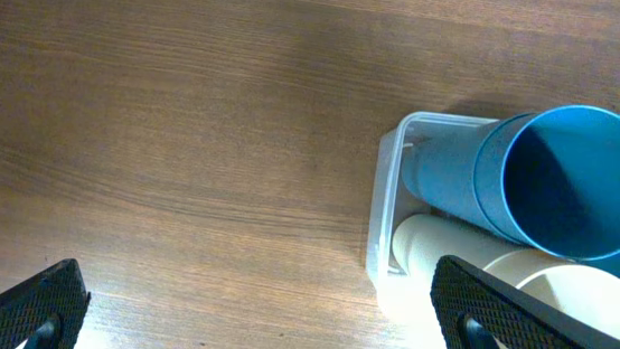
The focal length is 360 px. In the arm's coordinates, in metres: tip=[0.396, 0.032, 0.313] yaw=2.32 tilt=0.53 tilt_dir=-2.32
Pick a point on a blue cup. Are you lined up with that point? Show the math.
Blue cup: at (542, 175)
Spot straight below the gripper: (273, 199)
Offset right in the picture ≈ 0.199 m
Offset up in the picture ≈ 0.028 m
Picture right, in the arm's axes = (cos(yaw), sin(yaw)) = (cos(2.32), sin(2.32)) = (-0.681, 0.732)
Picture up, in the arm's axes = (-sin(yaw), cos(yaw)) = (-0.732, -0.681)
Move = offset right × picture right + offset up × picture up = 0.199 × (-0.681, 0.732) + 0.028 × (-0.732, -0.681) = (-0.156, 0.127) m
Target = tip + move = (0.396, 0.032) + (-0.156, 0.127) = (0.240, 0.159) m
Distance to move = √((-0.156)² + 0.127²) = 0.201 m
Lined up (within 0.02 m)? 0.201 ≥ 0.02, so no
